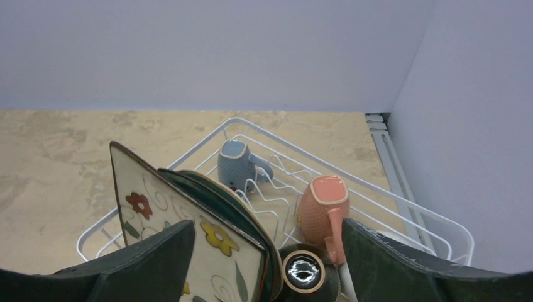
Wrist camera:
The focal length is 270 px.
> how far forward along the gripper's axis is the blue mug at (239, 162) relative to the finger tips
Roughly 23.4 centimetres
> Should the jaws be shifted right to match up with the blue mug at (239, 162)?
No
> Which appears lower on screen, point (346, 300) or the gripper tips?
Point (346, 300)
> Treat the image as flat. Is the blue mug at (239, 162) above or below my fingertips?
Above
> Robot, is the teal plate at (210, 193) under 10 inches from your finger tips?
Yes
